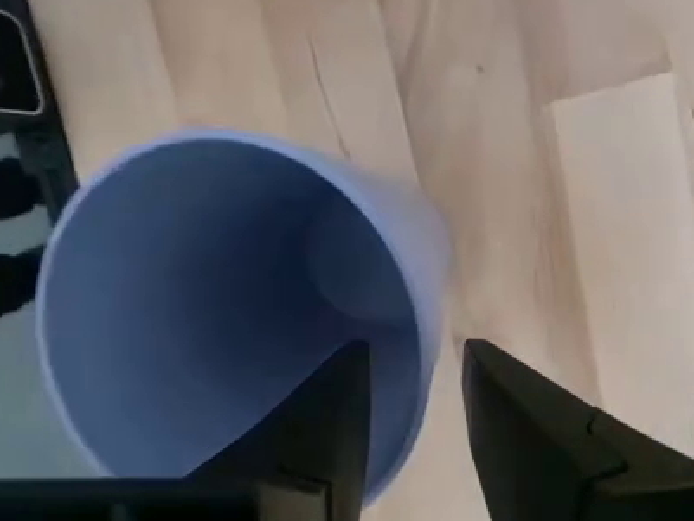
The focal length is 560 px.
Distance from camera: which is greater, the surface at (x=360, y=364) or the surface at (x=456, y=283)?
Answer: The surface at (x=456, y=283)
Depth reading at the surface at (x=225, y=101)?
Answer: 0.23 m
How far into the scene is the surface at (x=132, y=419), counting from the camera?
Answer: 0.12 m
